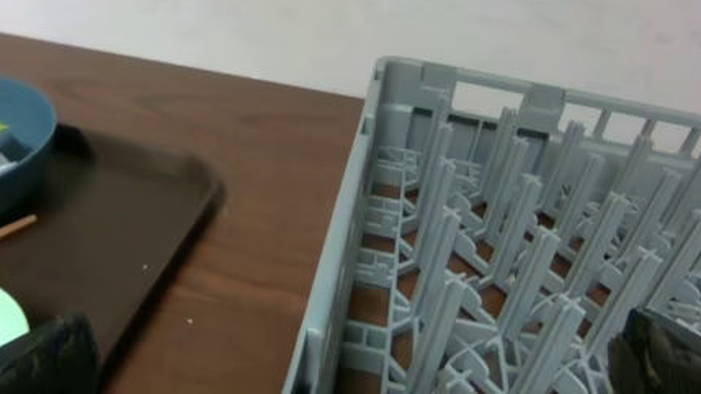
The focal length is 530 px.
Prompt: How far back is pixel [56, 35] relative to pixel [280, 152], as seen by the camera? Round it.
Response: ~12 centimeters

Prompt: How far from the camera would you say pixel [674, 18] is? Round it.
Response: ~54 centimeters

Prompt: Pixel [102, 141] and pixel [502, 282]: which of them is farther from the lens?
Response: pixel [102, 141]

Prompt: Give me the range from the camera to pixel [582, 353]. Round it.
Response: ~32 centimeters

